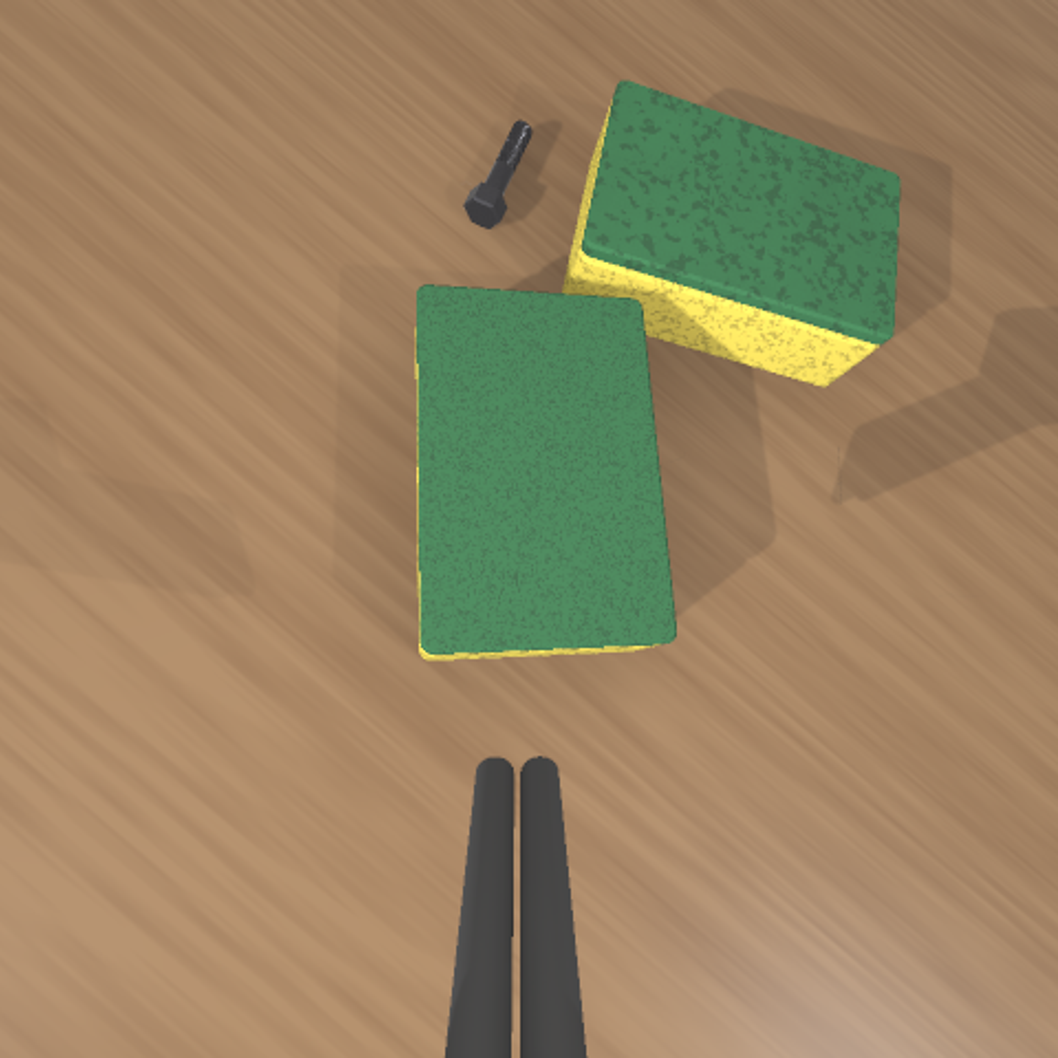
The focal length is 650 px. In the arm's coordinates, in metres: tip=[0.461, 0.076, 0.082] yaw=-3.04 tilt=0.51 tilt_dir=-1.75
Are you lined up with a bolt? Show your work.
Bolt: at (488, 195)
Going straight down, the gripper lands at: (471, 764)
Offset right in the image ≈ 0.000 m
Offset up in the image ≈ 0.189 m
Image right, in the arm's axes = (cos(yaw), sin(yaw)) = (cos(-3.04), sin(-3.04)) = (-0.995, -0.101)
Image up, in the arm's axes = (-sin(yaw), cos(yaw)) = (0.101, -0.995)
Move = offset right * image right + offset up * image up = 0.000 * (-0.995, -0.101) + 0.189 * (0.101, -0.995) = (0.019, -0.188) m
Goal = tip + move = (0.461, 0.076) + (0.019, -0.188) = (0.480, -0.112) m
Length of the move = sqrt(0.019^2 + (-0.188)^2) = 0.189 m
Lined up (within 0.02 m)? 0.189 >= 0.02, so no
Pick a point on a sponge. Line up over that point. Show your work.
Sponge: at (536, 477)
Going straight down, the gripper lands at: (471, 764)
Offset right in the image ≈ 0.013 m
Offset up in the image ≈ 0.079 m
Image right, in the arm's axes = (cos(yaw), sin(yaw)) = (cos(-3.04), sin(-3.04)) = (-0.995, -0.101)
Image up, in the arm's axes = (-sin(yaw), cos(yaw)) = (0.101, -0.995)
Move = offset right * image right + offset up * image up = 0.013 * (-0.995, -0.101) + 0.079 * (0.101, -0.995) = (-0.005, -0.080) m
Goal = tip + move = (0.461, 0.076) + (-0.005, -0.080) = (0.456, -0.004) m
Length of the move = sqrt((-0.005)^2 + (-0.080)^2) = 0.080 m
Lined up before moving (within 0.02 m)? 0.080 >= 0.02, so no
